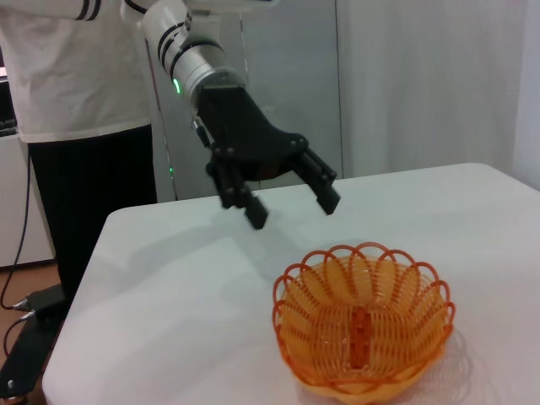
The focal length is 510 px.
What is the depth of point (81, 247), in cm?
118.9
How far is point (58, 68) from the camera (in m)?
0.992
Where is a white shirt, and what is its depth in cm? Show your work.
Pixel: (76, 84)
Edge pixels: (8, 79), (137, 54)
Size in pixels = sqrt((137 - 8)**2 + (79 - 54)**2) = 131 px
True size ~ 25.9 cm
Depth = focal length * true size / size in pixels = 510 * 25.9 / 131 = 100.8 cm
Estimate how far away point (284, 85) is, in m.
1.844
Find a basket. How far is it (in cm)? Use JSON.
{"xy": [363, 325], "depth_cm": 43.4}
